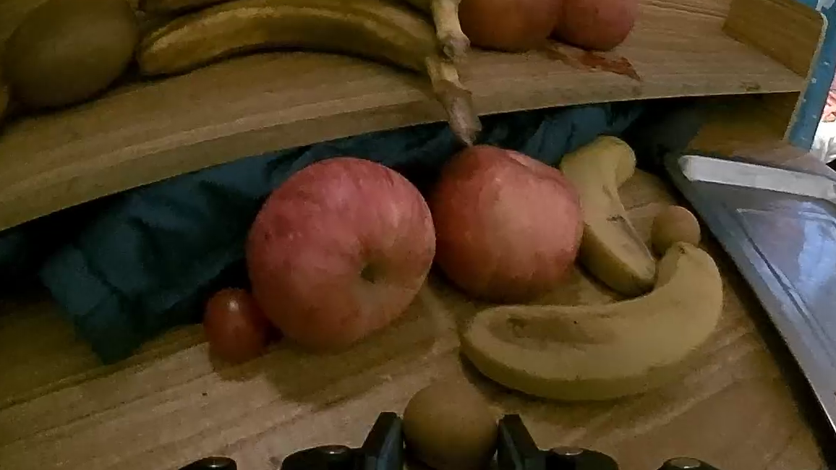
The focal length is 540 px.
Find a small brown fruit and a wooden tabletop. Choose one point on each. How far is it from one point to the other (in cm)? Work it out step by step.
Small brown fruit: at (450, 428), depth ≈ 14.3 cm
Wooden tabletop: at (155, 416), depth ≈ 16.3 cm
Offset across the image ≈ 10.1 cm
Depth offset = 16.3 − 14.3 = 2.0 cm
Total distance = √(offset across the image² + depth offset²) = √(10.1² + 2.0²) = 10.3 cm
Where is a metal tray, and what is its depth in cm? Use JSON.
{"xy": [828, 264], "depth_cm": 29.0}
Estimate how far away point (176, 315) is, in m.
0.187
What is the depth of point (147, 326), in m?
0.177
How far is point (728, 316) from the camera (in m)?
0.240
